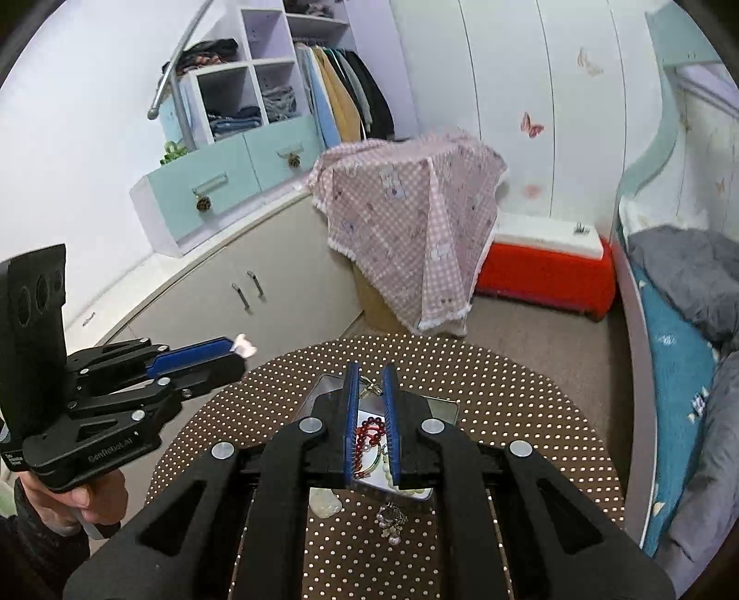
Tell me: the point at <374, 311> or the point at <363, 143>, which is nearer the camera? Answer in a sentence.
Pretty sure it's the point at <363, 143>.

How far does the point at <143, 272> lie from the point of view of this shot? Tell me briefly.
771 mm or so.

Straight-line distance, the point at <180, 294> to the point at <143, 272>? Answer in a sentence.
That's roughly 294 mm.

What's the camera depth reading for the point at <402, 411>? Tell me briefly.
Approximately 89 mm.

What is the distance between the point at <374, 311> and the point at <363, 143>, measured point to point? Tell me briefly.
Best guess: 779 mm.

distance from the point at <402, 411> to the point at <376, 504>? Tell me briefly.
Close to 209 mm.

